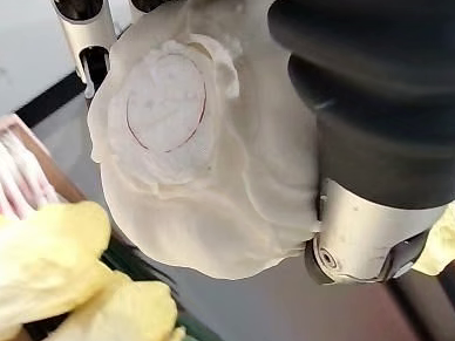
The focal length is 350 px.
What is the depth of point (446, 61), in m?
0.049
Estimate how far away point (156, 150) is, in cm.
9.4
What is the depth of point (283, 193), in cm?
8.8
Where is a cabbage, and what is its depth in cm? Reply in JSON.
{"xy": [199, 177], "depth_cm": 9.2}
